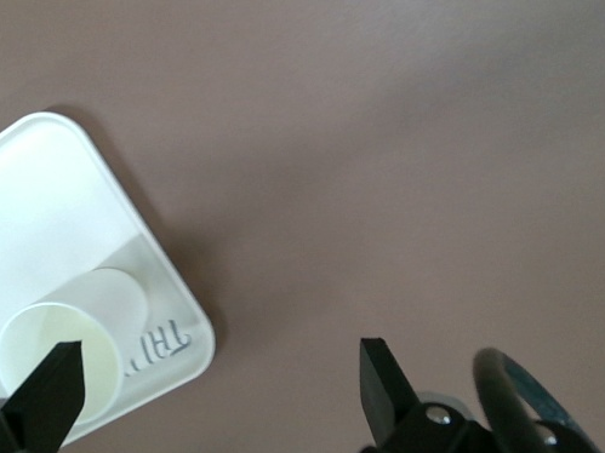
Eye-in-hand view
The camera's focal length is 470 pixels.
1. To increase the distance from the cup at <100, 361>, which vertical direction in the image should the gripper take?
up
2. Does the cup at <100, 361> lie to the right of the claw here? Reply YES or NO.
NO
